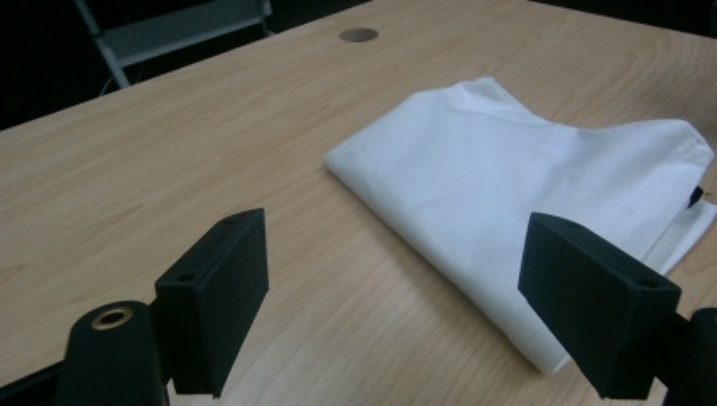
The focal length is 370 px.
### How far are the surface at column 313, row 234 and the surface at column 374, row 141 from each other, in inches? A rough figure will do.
3 inches

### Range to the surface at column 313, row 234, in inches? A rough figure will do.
9 inches

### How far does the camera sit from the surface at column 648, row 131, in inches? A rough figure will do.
9 inches

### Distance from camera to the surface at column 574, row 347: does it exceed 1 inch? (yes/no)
yes

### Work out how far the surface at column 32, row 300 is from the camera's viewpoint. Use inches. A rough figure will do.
8 inches

